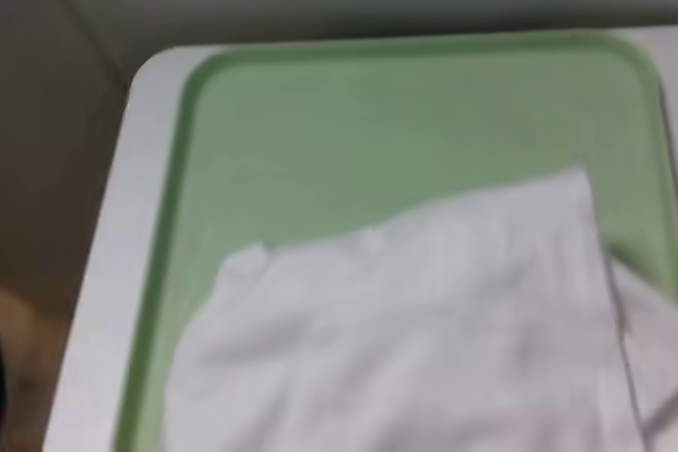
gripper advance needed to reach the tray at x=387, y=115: 14.7 in
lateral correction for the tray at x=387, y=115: Right
